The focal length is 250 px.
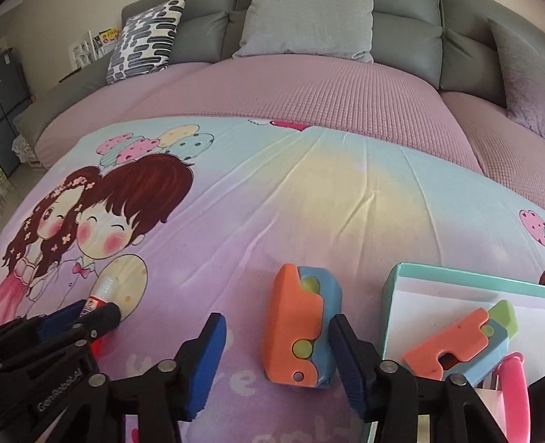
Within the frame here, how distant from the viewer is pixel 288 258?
16.5 centimetres

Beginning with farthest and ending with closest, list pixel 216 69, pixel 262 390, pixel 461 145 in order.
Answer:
pixel 216 69 → pixel 461 145 → pixel 262 390

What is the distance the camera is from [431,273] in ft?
0.385

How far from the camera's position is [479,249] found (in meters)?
0.151

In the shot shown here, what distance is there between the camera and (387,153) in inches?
9.49

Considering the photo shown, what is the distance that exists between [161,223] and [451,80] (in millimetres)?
885

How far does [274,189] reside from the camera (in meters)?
0.209

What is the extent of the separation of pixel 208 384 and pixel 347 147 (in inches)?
9.68

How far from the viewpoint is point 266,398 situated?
4.32 inches

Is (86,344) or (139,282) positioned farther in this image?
(139,282)

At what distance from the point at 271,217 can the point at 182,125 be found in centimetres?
22.7

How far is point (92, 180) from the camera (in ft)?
0.830

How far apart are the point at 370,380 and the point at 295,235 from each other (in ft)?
0.396

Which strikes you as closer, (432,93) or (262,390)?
(262,390)

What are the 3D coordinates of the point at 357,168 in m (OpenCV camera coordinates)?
(0.079, -0.052, 0.221)

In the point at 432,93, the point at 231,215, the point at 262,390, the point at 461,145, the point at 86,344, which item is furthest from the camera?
the point at 432,93

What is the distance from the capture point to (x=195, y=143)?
0.275 m

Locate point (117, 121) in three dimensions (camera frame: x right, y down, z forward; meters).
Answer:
(-0.384, -0.265, 0.497)

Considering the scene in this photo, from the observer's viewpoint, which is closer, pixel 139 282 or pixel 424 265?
pixel 424 265

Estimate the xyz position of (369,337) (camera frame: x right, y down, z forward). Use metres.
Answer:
(0.057, 0.067, 0.125)

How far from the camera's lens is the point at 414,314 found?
0.127m

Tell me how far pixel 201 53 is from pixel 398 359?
1.079 meters

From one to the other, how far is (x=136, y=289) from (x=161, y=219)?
0.212 ft
